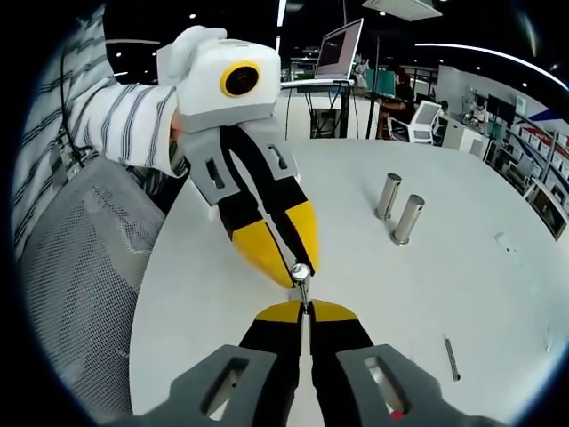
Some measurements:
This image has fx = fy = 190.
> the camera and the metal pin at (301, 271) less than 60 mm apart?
no
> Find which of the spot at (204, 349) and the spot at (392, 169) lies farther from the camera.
spot at (392, 169)
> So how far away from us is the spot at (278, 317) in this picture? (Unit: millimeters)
85
